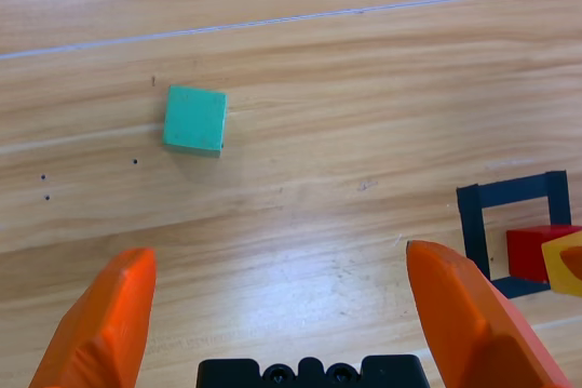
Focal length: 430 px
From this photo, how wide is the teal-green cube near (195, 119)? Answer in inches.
Width-wise, the teal-green cube near (195, 119) comes in at 1.6 in.
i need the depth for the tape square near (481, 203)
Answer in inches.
The tape square near (481, 203) sits 14.1 in from the camera.
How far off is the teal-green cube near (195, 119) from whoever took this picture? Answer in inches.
The camera's distance to the teal-green cube near (195, 119) comes out to 11.4 in.
